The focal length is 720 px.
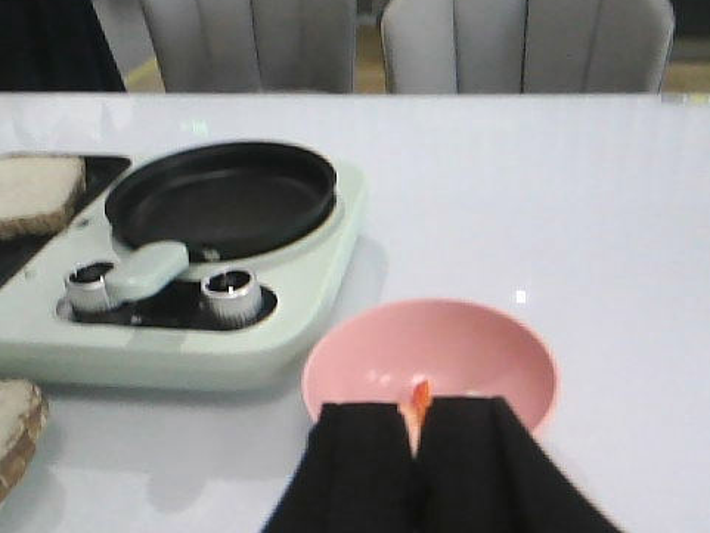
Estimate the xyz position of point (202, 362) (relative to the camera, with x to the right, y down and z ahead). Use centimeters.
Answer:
(-8.4, 5.3, 41.0)

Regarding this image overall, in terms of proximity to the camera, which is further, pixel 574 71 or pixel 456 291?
pixel 574 71

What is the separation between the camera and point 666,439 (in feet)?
1.313

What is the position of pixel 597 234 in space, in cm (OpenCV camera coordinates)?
(19.9, -2.7, 58.8)

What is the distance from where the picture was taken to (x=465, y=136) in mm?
767

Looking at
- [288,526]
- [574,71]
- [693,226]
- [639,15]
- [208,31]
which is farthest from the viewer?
[208,31]

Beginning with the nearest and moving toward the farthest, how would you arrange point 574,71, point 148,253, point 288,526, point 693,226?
point 288,526 < point 148,253 < point 693,226 < point 574,71

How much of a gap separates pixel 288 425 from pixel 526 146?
0.429m

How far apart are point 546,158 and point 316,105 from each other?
0.302 meters

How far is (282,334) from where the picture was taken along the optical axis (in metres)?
0.414

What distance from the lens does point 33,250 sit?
51.3cm

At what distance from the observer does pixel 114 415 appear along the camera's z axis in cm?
45.2

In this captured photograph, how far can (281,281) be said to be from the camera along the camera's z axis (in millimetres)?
459

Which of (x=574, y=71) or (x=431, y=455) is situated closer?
(x=431, y=455)

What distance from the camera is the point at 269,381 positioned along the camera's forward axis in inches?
16.78

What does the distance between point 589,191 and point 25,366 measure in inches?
18.57

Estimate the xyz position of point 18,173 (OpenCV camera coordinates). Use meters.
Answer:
(-0.265, -0.074, 0.595)

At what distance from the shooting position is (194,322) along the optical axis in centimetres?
42.7

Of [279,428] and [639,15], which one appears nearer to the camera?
[279,428]

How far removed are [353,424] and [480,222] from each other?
0.526 m

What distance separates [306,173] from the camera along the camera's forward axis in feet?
1.871

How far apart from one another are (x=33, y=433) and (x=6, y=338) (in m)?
0.072

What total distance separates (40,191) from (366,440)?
0.525 meters
